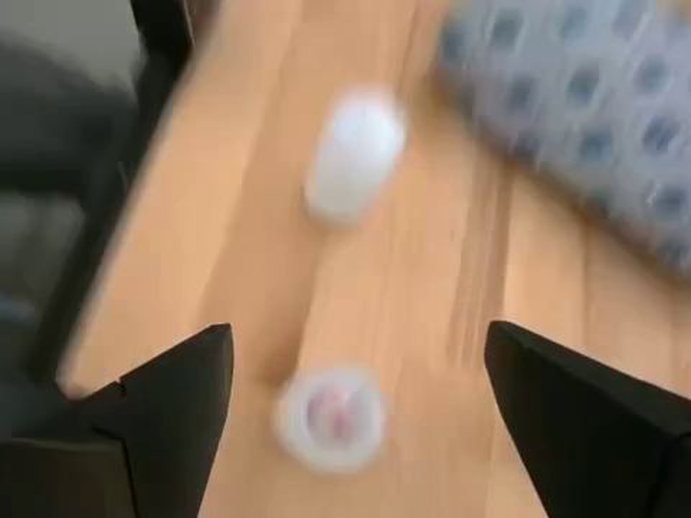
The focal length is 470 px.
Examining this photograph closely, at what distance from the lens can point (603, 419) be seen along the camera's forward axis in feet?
0.234

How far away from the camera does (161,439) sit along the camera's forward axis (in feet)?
0.223

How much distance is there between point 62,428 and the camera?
0.057m

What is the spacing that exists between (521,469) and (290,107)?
0.210m

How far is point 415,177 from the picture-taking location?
252 mm

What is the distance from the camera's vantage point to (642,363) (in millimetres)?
245

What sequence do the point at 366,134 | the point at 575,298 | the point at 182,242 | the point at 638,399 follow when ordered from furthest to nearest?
the point at 575,298 > the point at 182,242 > the point at 366,134 > the point at 638,399

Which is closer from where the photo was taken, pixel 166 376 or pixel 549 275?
pixel 166 376

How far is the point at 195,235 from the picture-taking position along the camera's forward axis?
21.5cm

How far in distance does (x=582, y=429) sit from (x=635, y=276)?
0.726 ft

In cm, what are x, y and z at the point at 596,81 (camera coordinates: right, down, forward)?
(11.8, -8.4, 22.8)

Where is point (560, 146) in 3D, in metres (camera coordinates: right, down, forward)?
(0.106, -0.056, 0.240)

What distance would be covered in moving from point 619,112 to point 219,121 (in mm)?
194

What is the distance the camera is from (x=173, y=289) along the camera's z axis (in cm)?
20.4

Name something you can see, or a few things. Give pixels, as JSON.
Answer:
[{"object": "white bottle", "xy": [330, 417]}]

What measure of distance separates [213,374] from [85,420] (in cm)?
3.1

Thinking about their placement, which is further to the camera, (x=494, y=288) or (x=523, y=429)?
(x=494, y=288)

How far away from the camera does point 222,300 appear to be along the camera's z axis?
0.681 ft
